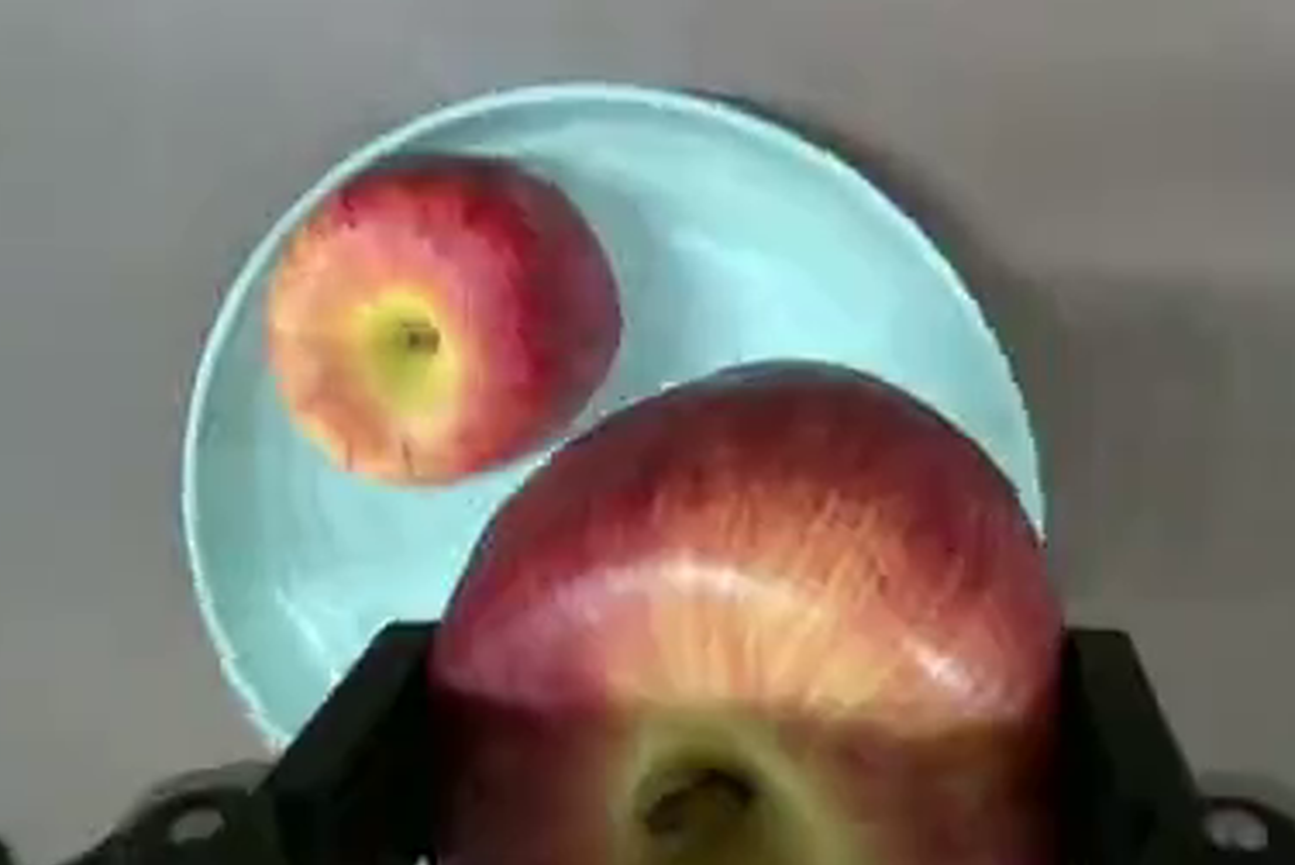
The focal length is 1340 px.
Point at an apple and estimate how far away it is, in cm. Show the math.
Pixel: (745, 649)
Endpoints: (435, 712), (1055, 700)
Size in pixels = sqrt((1055 - 435)**2 + (712 - 700)**2) = 620 px
Real size ~ 6.1 cm
Distance = focal length * real size / size in pixels = 1340 * 6.1 / 620 = 13.2 cm
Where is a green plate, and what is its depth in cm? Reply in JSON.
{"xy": [752, 249], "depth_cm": 30.5}
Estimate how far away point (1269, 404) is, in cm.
30.7
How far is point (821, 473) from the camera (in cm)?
13.1
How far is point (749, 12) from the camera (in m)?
0.309
